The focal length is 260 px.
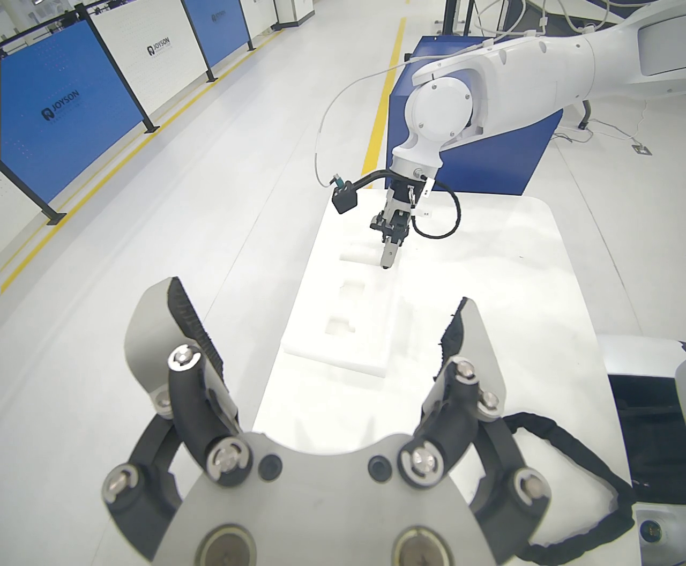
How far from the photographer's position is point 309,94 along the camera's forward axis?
2.73 metres

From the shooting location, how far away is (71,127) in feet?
6.68

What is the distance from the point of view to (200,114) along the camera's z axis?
2.87m

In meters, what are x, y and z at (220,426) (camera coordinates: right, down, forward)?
(-0.028, 0.036, 0.065)

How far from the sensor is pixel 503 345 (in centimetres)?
46.8

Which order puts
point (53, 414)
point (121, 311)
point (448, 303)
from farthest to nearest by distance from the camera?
point (121, 311), point (53, 414), point (448, 303)

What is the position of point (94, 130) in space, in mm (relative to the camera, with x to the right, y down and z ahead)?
(-2209, -1484, 2243)

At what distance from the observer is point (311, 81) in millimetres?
2936

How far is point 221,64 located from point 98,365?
471.6 centimetres

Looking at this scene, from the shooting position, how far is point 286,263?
1.43 metres

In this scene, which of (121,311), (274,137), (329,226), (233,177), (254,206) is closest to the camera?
(329,226)

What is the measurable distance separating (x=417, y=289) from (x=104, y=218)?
8.092 feet

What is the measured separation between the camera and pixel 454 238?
628mm

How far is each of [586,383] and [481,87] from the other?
1.643 feet

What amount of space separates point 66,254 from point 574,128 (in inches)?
157.58

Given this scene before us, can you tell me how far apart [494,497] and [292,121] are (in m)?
2.89

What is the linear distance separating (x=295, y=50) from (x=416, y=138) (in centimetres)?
487.8

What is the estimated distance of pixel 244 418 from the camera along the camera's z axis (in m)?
1.01

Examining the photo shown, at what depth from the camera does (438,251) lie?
612 mm

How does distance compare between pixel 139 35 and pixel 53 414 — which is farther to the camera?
pixel 139 35

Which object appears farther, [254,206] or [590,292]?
[254,206]

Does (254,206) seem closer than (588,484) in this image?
No

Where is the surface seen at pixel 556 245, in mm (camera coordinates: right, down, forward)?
(534, -98, 576)
